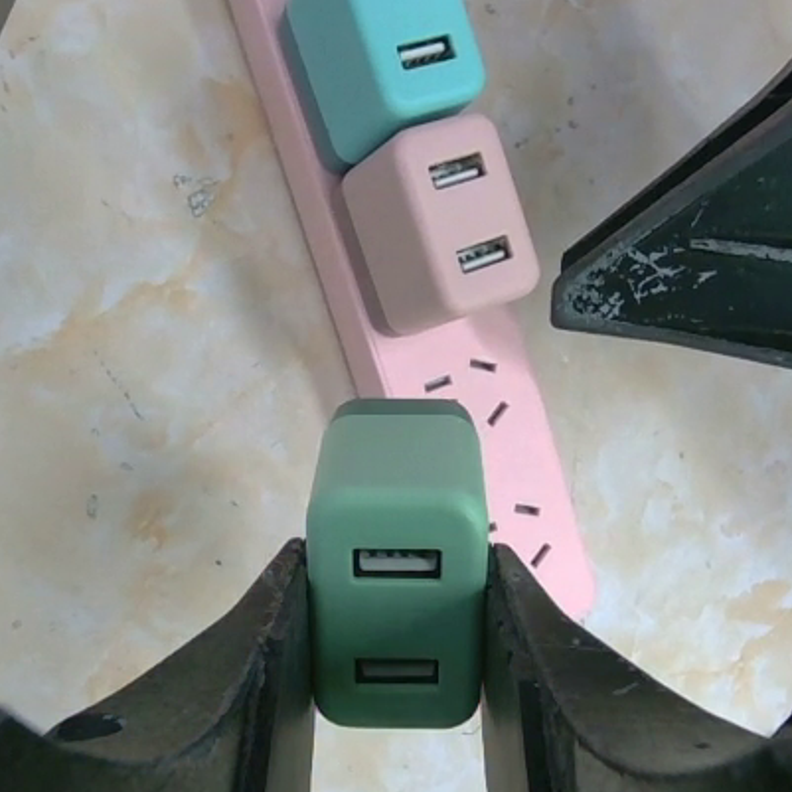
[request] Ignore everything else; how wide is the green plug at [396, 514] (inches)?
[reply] 1.0in.
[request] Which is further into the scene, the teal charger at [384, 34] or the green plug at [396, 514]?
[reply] The teal charger.
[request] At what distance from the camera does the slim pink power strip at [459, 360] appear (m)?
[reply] 0.228m.
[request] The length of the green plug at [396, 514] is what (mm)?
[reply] 50mm.
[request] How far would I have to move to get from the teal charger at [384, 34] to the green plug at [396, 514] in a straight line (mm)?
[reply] 105mm.
